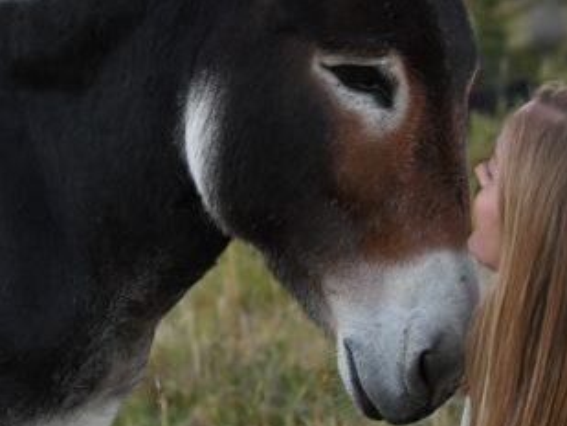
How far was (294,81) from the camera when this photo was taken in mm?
2380

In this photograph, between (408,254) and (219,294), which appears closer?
(408,254)

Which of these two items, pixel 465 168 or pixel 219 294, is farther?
pixel 219 294

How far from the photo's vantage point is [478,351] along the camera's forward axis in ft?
7.31

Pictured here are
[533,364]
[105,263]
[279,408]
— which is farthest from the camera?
[279,408]

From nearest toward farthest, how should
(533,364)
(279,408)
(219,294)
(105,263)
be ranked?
(533,364), (105,263), (279,408), (219,294)

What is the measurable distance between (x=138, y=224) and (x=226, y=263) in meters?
5.20

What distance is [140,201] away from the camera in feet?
8.50

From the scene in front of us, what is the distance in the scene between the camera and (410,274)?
2.30 meters

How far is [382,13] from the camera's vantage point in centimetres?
236

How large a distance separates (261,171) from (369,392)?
0.39m

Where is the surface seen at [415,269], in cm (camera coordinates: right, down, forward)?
(20, 9, 230)

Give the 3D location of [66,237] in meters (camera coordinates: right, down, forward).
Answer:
(-0.38, 0.04, 2.59)

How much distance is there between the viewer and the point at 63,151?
2615 mm

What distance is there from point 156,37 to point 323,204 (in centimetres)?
46

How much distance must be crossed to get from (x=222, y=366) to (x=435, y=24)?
4250mm

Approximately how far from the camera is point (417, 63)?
7.76 ft

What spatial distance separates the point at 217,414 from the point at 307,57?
3.83 m

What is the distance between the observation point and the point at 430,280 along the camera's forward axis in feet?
7.53

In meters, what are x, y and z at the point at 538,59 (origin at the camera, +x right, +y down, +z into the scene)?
(2.79, -1.68, 16.38)

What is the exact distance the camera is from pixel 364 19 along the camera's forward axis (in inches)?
93.1

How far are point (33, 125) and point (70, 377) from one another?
17.8 inches
